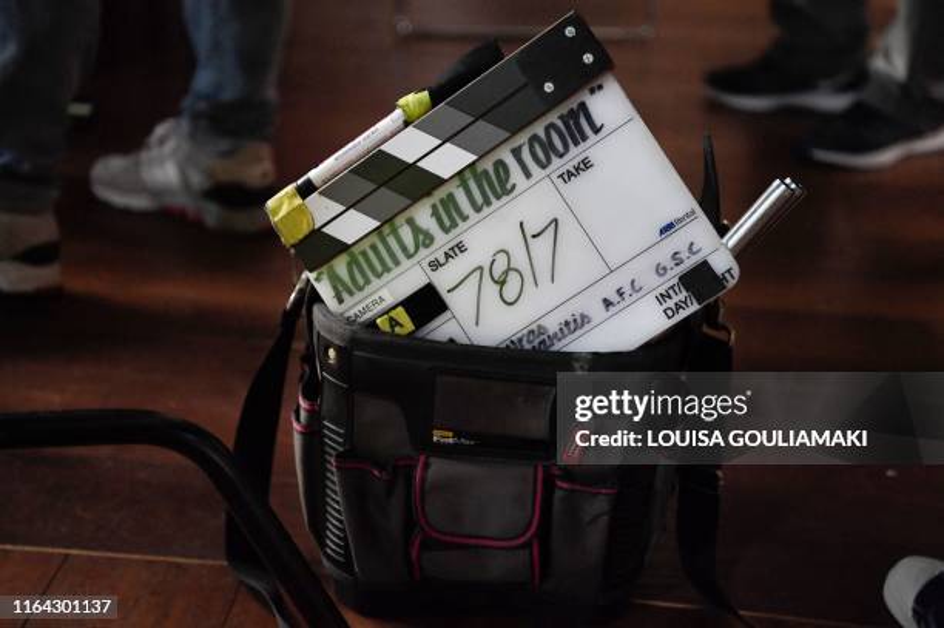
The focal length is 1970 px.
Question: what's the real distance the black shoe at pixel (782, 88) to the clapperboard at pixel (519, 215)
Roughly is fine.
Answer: The distance separating the black shoe at pixel (782, 88) and the clapperboard at pixel (519, 215) is roughly 153 centimeters.

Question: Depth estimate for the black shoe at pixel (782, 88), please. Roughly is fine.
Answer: The distance between the lens and the black shoe at pixel (782, 88) is 313 centimeters.

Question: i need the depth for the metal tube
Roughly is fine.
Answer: The depth of the metal tube is 173 centimeters.

